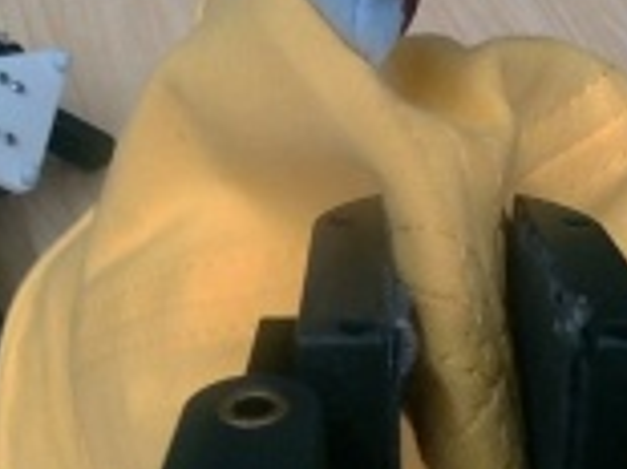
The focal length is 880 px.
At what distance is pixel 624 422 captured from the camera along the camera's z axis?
75 millimetres

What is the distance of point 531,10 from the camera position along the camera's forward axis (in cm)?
51.9

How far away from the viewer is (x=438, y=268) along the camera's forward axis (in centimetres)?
9.0

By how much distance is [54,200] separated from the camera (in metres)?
0.43

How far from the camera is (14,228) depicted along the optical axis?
0.42 m

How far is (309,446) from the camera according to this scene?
6.6cm

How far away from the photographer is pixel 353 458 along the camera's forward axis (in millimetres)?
77

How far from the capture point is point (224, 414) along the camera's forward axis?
0.07 metres
